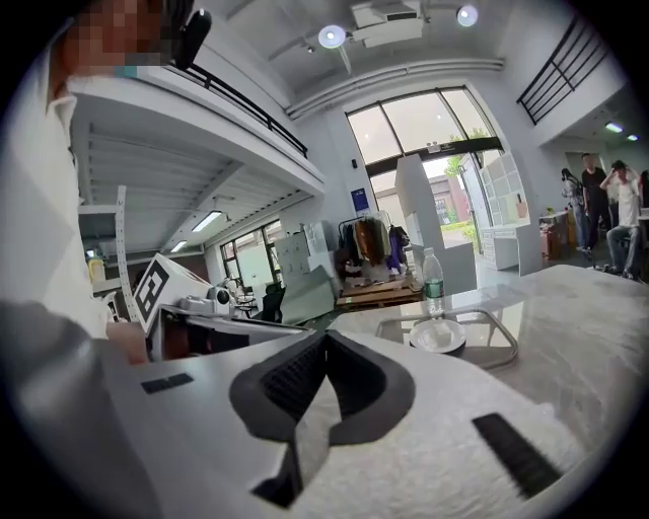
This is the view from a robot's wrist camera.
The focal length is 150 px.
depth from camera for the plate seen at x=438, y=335 0.34 m
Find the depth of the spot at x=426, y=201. 1.50 m
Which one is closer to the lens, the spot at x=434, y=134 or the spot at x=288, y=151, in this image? the spot at x=288, y=151
